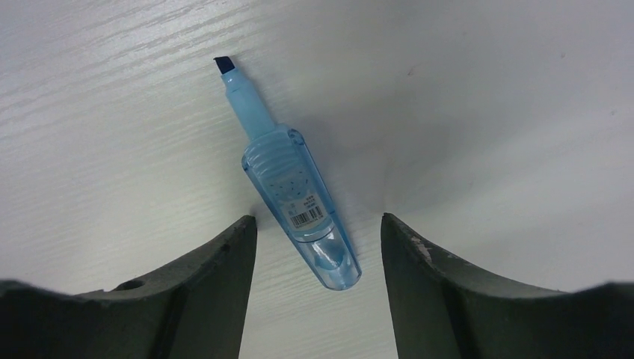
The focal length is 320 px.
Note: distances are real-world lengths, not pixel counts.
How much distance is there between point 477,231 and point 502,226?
1.3 centimetres

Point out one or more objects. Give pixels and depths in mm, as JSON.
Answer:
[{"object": "blue highlighter", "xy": [299, 202], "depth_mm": 133}]

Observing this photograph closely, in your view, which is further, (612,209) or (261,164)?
(612,209)

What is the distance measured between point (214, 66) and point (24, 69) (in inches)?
2.68

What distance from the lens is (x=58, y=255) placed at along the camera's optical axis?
0.492ft

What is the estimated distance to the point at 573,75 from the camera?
133mm

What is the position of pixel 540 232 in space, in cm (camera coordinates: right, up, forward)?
(11.3, -2.7, 16.6)

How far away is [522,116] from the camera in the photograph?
139mm

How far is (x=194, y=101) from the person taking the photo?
126mm

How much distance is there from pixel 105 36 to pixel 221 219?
3.29 inches

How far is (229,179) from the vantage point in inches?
5.52

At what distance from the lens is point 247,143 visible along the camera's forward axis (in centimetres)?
13.4

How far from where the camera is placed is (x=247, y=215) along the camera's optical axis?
143 millimetres

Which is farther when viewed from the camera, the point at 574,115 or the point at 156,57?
the point at 574,115

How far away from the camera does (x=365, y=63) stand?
0.410 feet

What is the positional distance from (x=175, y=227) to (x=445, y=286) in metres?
0.122

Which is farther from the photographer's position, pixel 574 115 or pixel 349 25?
pixel 574 115

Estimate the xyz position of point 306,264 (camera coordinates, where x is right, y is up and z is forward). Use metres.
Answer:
(-0.008, -0.042, 0.163)
